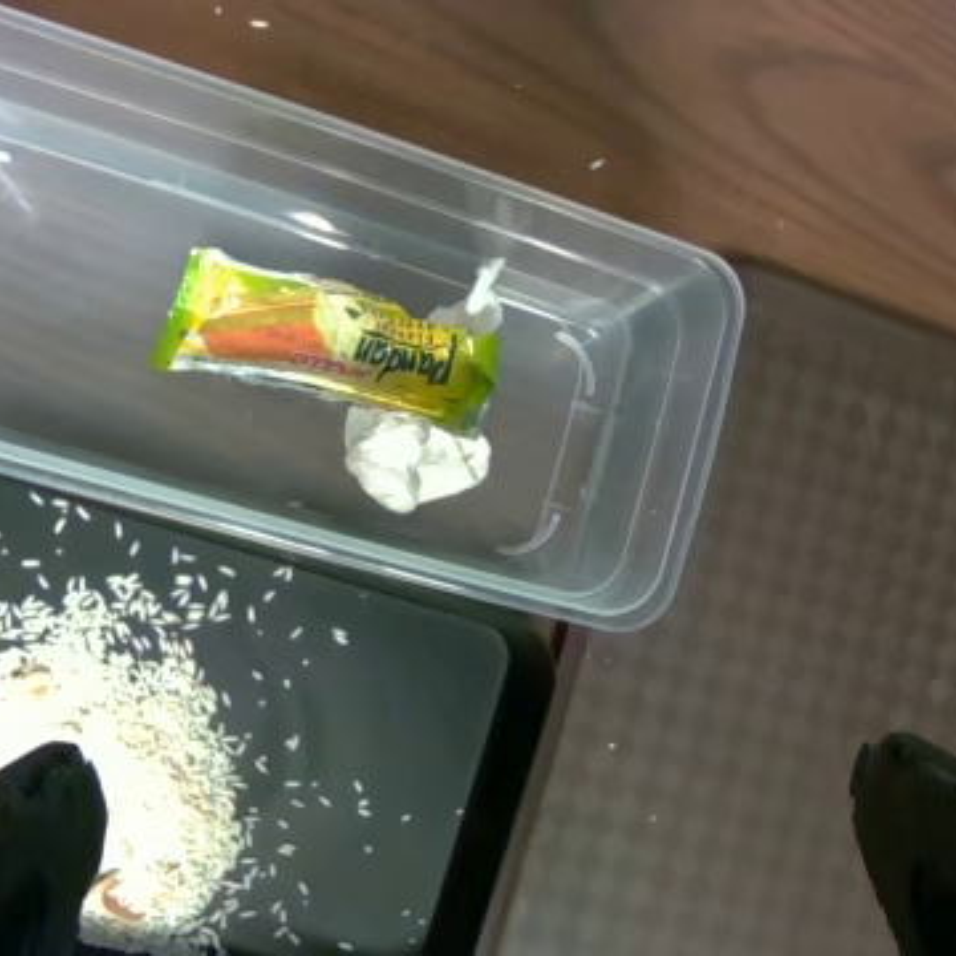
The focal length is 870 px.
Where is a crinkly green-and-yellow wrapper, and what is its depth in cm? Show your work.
Position in the image: (296, 330)
Opposite edges: (174, 305), (495, 375)
Apparent size = √((495 − 174)² + (375 − 305)²) = 329 px
Physical size ≈ 13.2 cm
Distance from the camera = focal length × physical size ÷ apparent size = 870 × 13.2 ÷ 329 = 34.9 cm
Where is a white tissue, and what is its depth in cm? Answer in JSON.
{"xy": [415, 463], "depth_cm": 34.4}
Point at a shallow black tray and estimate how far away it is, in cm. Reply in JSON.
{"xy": [420, 699], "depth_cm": 37.2}
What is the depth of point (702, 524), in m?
0.397
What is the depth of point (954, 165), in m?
0.434
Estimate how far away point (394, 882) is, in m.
0.367
